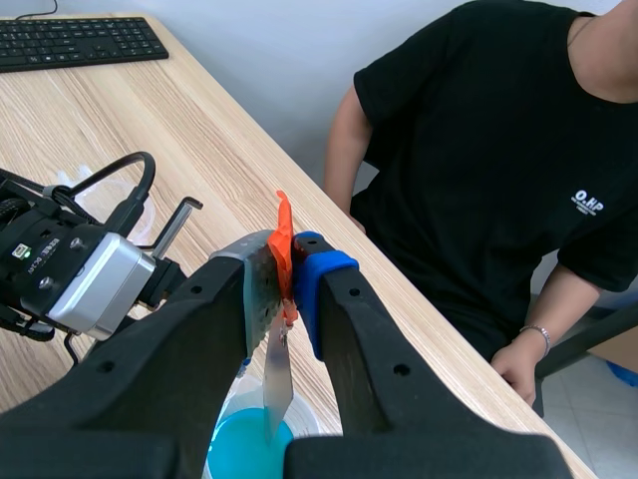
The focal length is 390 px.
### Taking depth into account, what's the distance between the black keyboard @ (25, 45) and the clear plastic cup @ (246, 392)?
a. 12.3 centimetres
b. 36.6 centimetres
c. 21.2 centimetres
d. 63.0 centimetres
d.

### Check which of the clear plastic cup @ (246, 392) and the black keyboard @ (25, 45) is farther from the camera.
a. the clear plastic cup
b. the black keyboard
b.

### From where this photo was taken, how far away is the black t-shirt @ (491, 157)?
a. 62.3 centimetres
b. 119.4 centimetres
a.

